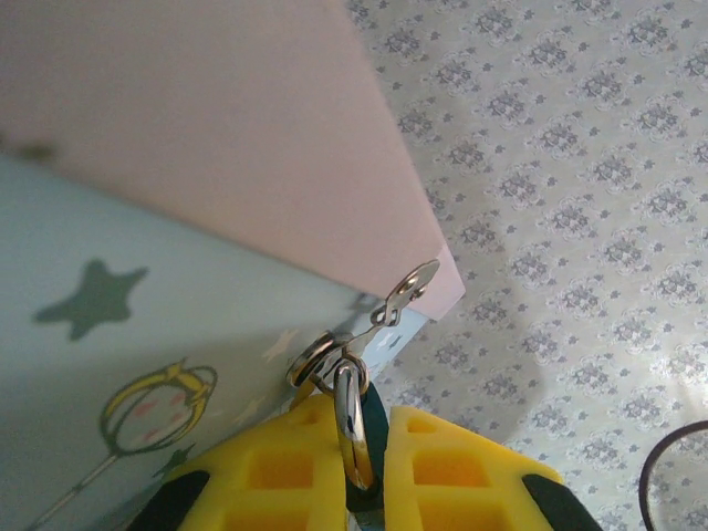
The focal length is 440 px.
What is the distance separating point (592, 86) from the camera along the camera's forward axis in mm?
595

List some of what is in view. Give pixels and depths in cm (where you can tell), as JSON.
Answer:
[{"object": "metal hasp", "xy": [405, 293]}, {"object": "tin", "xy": [134, 321], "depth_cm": 3.8}, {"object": "padlock", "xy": [375, 407], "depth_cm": 8.6}]

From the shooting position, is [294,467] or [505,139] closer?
[294,467]

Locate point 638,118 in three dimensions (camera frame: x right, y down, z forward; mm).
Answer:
(385, -203, 592)

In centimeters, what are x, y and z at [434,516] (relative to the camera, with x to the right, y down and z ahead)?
(1.0, 3.4, 5.8)

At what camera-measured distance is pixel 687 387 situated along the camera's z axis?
24.26 inches

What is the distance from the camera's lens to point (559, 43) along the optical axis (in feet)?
1.954

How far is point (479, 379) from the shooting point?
65.4 cm

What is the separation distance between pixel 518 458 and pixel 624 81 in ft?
2.248

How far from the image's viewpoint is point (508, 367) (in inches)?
25.48

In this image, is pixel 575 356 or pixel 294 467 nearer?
pixel 294 467

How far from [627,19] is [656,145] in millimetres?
174

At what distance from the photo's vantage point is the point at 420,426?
7.9 cm

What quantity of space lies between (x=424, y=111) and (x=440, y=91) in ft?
0.118

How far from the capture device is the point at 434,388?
0.665m

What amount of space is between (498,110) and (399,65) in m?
0.155

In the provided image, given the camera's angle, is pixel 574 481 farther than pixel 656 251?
Yes

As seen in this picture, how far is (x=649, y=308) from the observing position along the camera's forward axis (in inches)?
24.12
